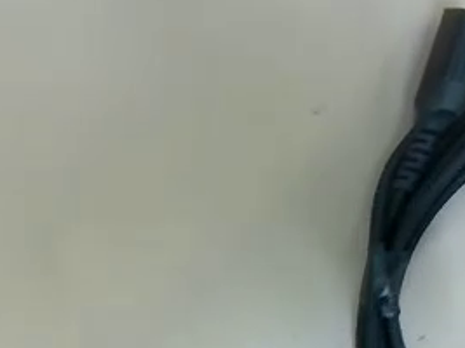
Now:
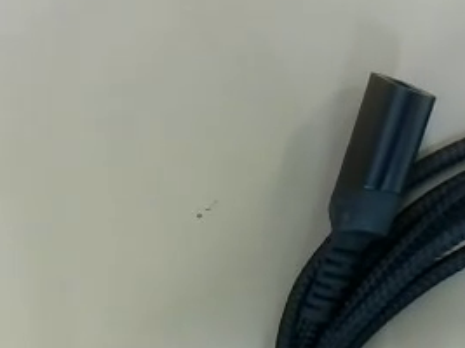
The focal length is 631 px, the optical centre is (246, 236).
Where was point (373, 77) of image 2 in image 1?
[446, 11]
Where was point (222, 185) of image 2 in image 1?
[334, 89]
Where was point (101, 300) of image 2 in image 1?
[235, 179]
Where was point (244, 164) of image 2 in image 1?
[351, 74]
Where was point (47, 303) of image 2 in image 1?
[189, 183]
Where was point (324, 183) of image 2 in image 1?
[407, 91]
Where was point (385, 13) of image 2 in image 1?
out of view
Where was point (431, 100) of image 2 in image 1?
out of view
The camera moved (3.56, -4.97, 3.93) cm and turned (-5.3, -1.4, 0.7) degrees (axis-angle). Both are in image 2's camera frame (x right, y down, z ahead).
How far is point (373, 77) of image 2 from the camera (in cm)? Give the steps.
Same point in image 1: (446, 11)
Lens distortion: too large to triangulate
Estimated depth ≈ 12.3 cm
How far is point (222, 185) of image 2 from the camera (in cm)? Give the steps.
Same point in image 1: (334, 89)
Lens distortion: small
With the camera's turn undone = (334, 89) rotated by (5.3, 1.4, -0.7) degrees = (350, 24)
Disparity in y = 24 - 185 = -161 px
Pixels from centre = 24 - 236 = -212 px
Depth = (focal length × move down - pixels from centre × move ahead) / disparity = (631 × (-4.97) - (-212) × 3.93) / (-161) = (-3136.07 - (-833.16)) / (-161) = -2302.91 / (-161) = 14.3 cm
